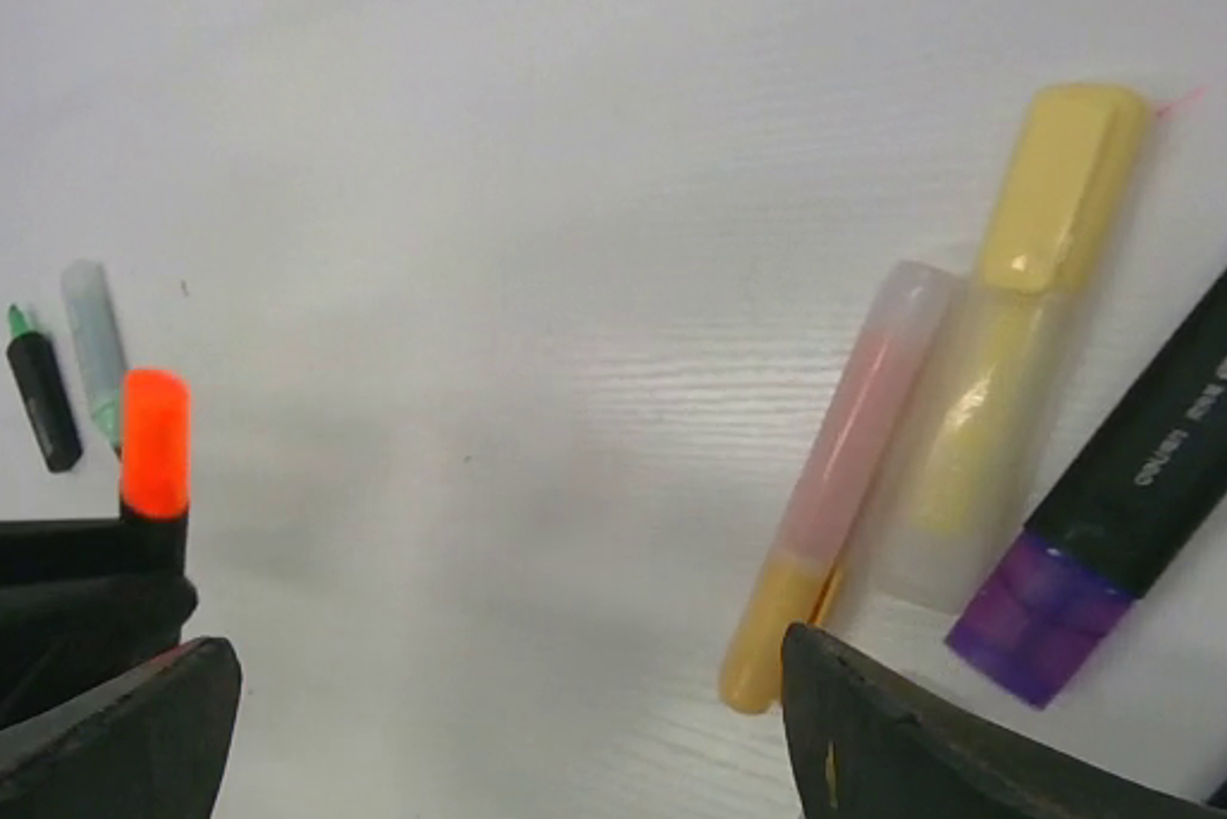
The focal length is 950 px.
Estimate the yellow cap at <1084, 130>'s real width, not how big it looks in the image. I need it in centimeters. 2.2cm
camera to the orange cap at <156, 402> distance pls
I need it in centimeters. 24.1cm
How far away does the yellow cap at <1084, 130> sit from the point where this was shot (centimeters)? 19.0cm
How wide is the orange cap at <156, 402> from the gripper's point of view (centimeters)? 1.7cm
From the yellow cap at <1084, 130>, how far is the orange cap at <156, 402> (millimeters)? 221mm
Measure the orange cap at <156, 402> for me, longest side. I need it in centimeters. 3.9cm
